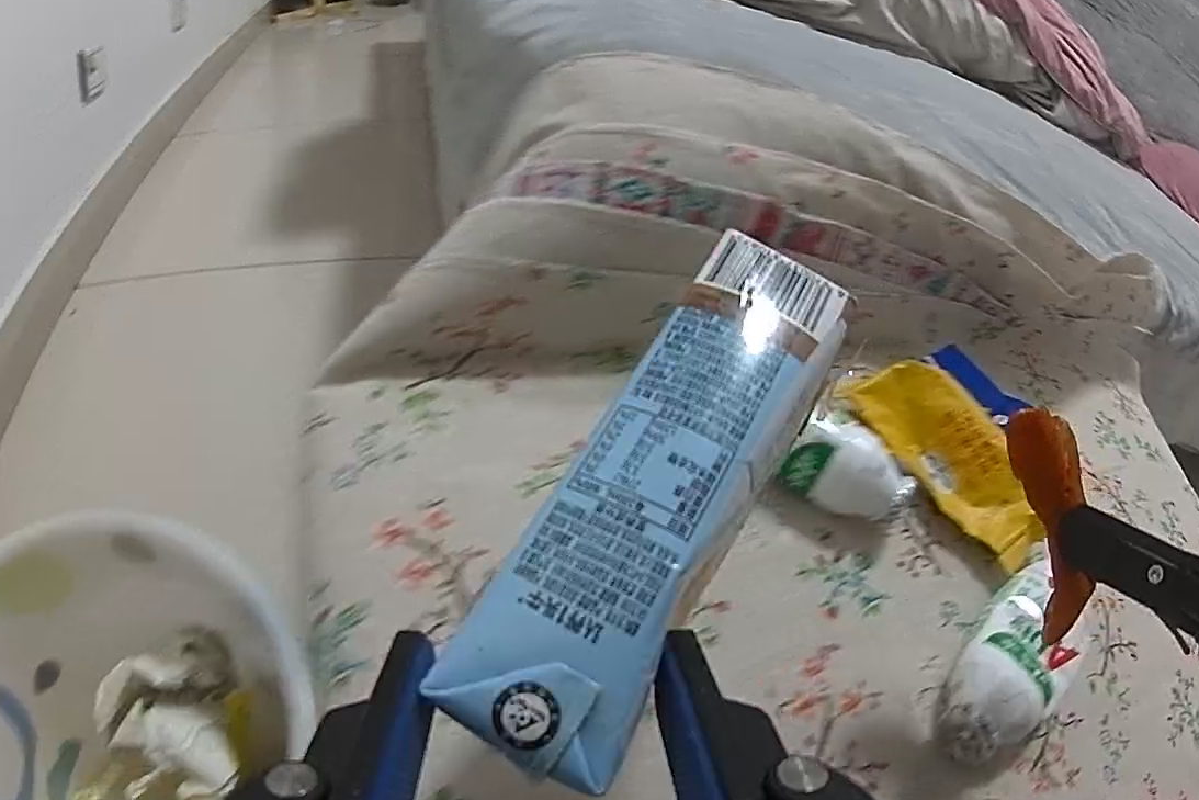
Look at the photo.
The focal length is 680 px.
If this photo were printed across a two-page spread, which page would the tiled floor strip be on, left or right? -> Left.
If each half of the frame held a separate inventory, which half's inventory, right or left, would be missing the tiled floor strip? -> Right.
